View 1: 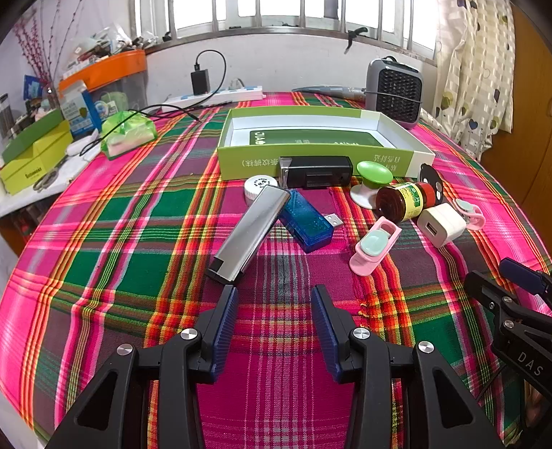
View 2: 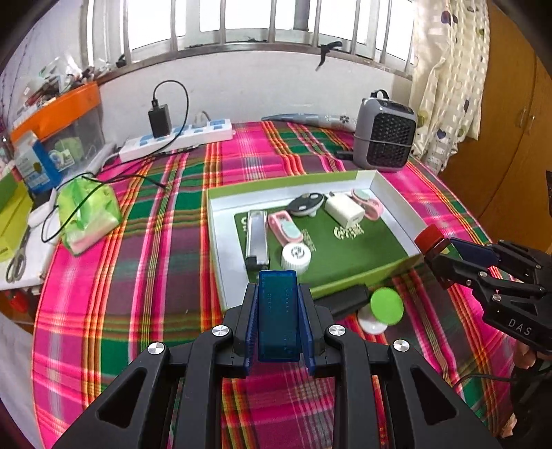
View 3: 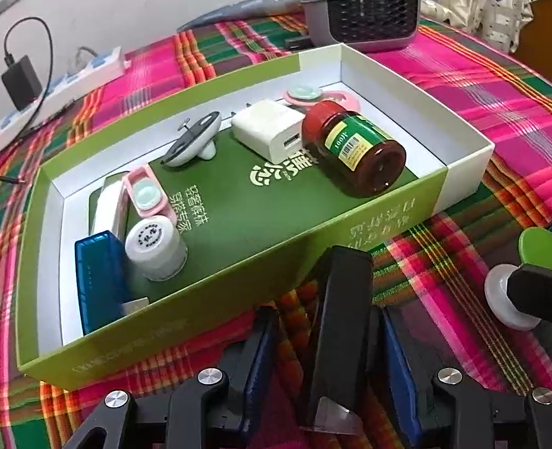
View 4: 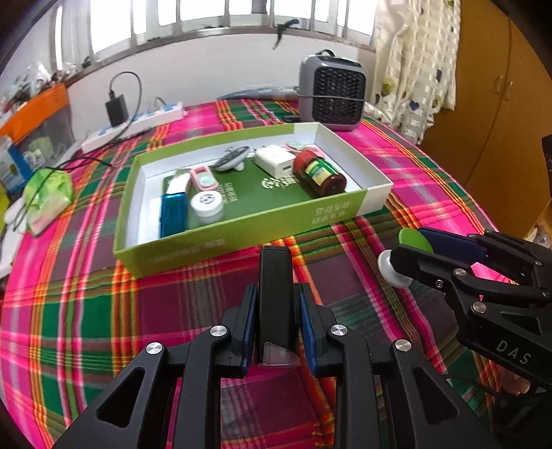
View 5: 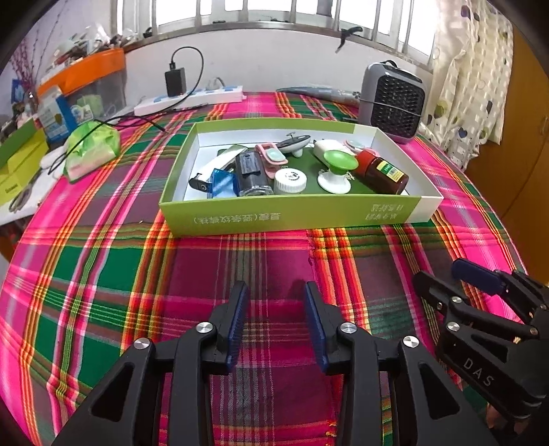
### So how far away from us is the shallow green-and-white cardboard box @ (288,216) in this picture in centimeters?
14.6 cm.

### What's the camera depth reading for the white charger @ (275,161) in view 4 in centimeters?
21.1 cm.

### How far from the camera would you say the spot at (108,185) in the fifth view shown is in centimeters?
19.2 cm.

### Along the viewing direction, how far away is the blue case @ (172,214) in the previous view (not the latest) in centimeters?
15.6 cm.

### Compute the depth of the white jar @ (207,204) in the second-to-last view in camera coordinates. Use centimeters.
16.7 cm.

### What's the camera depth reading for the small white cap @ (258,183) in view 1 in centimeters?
17.6 cm.

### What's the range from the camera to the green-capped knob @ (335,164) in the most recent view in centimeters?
17.1 cm.

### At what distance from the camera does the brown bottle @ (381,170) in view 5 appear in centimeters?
17.8 cm.

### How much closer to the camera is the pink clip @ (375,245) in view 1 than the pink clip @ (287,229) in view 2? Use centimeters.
8.5 cm.

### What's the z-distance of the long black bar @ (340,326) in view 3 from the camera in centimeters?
9.8 cm.

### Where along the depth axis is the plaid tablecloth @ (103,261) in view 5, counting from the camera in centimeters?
13.1 cm.

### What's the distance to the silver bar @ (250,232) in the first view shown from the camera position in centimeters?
13.9 cm.

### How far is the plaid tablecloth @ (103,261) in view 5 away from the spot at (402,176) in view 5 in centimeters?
27.6 cm.

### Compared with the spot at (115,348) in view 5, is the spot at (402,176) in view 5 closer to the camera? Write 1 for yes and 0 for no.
0

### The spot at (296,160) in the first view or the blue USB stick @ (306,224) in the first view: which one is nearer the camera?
The blue USB stick @ (306,224) in the first view.

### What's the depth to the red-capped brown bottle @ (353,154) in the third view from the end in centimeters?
14.3 cm.

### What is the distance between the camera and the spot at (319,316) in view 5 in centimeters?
8.6 cm.

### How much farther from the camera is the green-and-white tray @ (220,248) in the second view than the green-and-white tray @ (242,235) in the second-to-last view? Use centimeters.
6.8 cm.

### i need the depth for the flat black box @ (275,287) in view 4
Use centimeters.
10.5 cm.

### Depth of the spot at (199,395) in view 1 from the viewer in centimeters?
8.2 cm.

